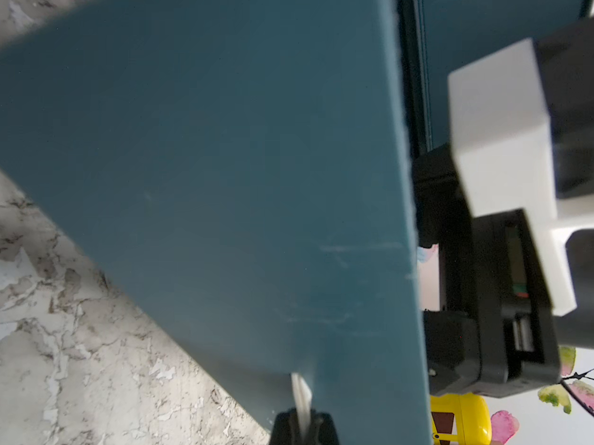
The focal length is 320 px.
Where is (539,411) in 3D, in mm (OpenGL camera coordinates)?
(422, -309, -526)

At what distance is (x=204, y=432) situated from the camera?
0.197 m

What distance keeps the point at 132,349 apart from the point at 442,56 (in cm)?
22.0

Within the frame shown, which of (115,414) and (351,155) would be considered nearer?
(351,155)

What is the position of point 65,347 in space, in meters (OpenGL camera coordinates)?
(-0.098, -0.050, -0.131)

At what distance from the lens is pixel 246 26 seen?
3.9 centimetres

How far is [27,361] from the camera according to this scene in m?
0.119

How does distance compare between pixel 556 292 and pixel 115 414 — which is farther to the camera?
pixel 115 414

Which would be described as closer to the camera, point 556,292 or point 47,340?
point 556,292

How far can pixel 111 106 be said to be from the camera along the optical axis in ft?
0.155

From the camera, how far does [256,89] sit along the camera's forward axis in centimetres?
4.2

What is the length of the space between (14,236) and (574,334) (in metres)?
0.219

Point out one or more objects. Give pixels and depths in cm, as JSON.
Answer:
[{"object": "thin white handle", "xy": [300, 392], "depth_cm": 9.2}]

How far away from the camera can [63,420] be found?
4.95 inches

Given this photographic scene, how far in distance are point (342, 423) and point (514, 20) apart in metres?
0.192

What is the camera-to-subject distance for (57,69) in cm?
4.6

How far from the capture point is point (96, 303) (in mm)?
147

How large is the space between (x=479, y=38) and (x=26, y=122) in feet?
0.642
